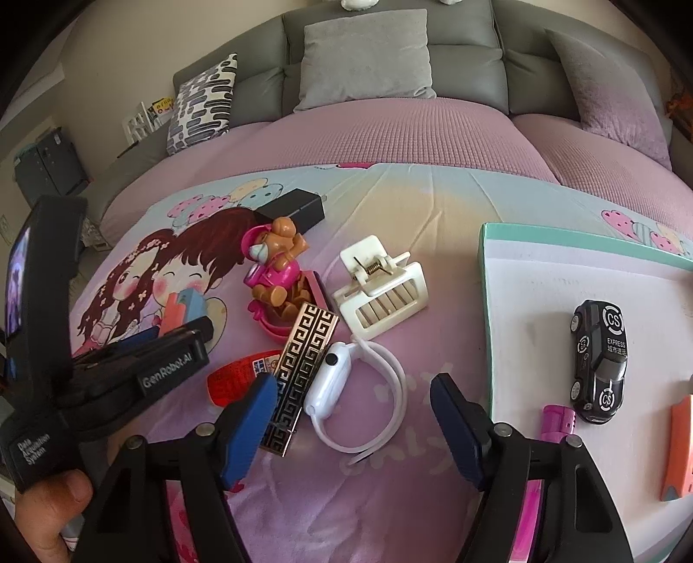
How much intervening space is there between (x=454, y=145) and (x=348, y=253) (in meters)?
0.32

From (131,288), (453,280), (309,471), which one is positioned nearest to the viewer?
(309,471)

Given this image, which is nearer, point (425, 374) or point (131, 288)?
point (425, 374)

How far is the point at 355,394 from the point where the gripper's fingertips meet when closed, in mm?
16

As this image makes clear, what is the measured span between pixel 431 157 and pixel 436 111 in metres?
0.25

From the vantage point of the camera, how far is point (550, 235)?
140 millimetres

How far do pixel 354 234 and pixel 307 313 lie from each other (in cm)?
10.4

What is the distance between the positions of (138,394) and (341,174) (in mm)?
294

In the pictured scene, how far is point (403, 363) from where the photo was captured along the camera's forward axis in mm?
145

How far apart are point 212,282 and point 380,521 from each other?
22.0 centimetres

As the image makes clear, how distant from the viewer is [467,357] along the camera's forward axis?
0.14 meters

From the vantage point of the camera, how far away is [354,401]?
0.452 feet

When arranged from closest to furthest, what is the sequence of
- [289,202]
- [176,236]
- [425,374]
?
[425,374], [289,202], [176,236]

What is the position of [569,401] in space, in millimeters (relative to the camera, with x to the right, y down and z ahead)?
(119, 52, 102)

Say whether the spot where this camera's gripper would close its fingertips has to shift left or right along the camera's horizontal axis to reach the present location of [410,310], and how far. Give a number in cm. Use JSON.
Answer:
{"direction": "right", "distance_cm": 3.4}

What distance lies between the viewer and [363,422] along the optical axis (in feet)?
0.43

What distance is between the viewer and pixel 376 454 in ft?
0.39

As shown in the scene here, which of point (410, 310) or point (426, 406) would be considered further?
point (410, 310)

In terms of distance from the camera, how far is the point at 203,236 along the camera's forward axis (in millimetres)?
263

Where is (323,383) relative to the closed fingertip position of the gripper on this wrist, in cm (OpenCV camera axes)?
(-1.4, -0.1, -1.2)

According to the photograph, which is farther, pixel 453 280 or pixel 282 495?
pixel 453 280

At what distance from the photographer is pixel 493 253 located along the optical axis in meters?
0.16

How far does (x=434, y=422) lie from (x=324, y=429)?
0.06m

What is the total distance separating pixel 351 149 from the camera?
0.36 m

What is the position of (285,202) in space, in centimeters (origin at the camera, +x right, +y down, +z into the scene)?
(-5.9, -9.3, 22.2)

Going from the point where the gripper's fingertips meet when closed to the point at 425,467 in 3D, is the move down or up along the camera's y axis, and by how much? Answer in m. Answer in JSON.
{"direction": "down", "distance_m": 0.042}

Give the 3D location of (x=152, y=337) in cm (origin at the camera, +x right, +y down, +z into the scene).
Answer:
(-16.2, 2.6, 17.3)
